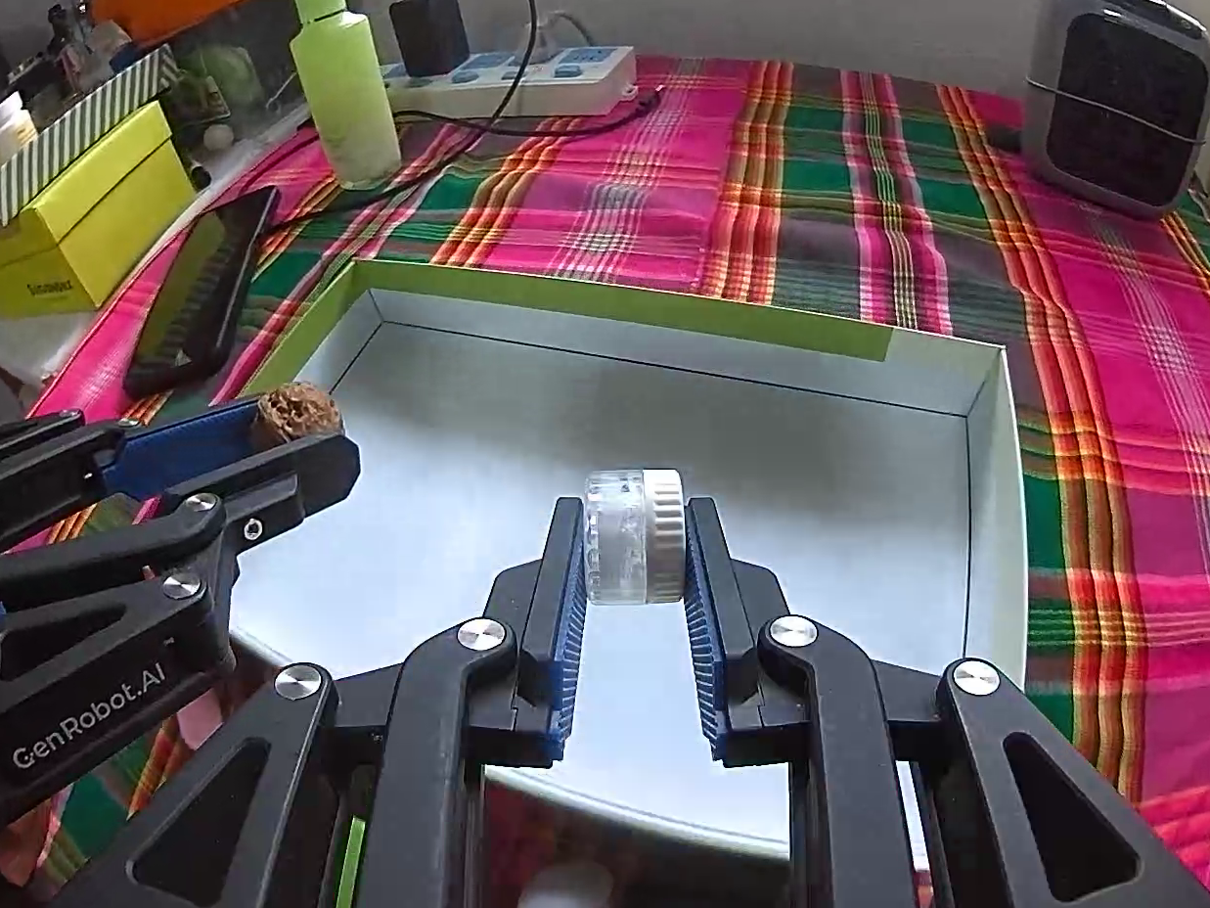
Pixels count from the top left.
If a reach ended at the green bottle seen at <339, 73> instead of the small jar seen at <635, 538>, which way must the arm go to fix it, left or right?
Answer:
right
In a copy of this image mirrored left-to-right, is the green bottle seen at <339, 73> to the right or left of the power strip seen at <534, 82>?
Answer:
right
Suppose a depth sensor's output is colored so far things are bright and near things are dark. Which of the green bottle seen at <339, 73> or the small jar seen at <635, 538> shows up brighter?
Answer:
the green bottle
